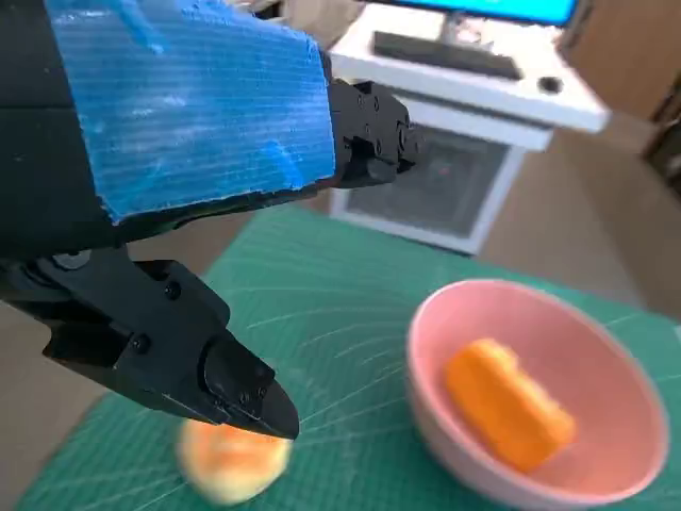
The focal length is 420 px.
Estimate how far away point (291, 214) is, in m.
0.583
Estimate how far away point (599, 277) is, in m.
1.724
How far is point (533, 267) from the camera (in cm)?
170.9
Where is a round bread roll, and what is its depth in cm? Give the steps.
Location: (230, 462)
Edge pixels: (179, 453), (276, 477)
Span in the image = sqrt((276 - 179)^2 + (477 - 453)^2) = 100 px
Actual span: about 7.1 cm
Depth = focal length * actual span / span in the image = 420 * 7.1 / 100 = 29.8 cm
